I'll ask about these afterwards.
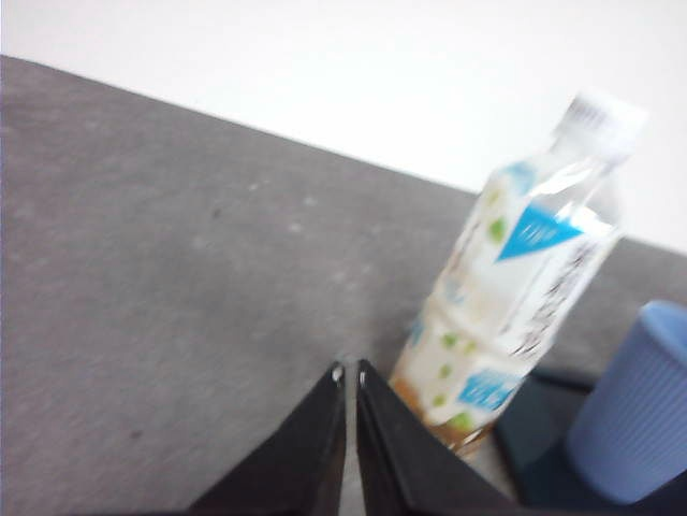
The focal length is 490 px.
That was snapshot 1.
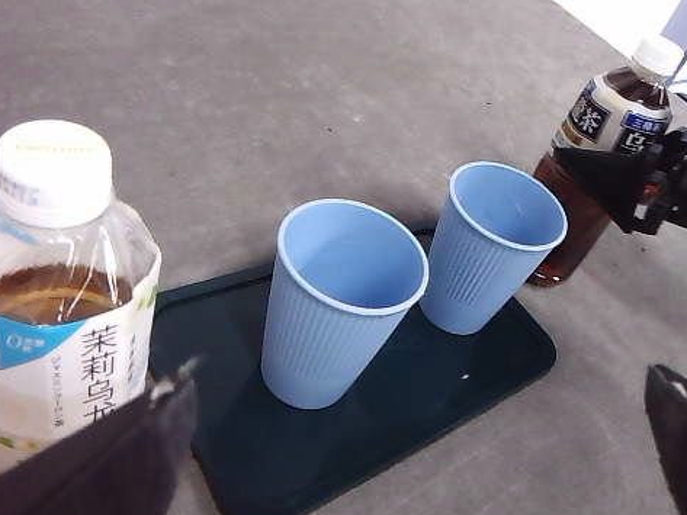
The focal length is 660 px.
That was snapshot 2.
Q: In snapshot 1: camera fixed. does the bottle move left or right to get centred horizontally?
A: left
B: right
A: A
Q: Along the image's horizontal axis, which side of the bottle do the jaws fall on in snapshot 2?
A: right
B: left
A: A
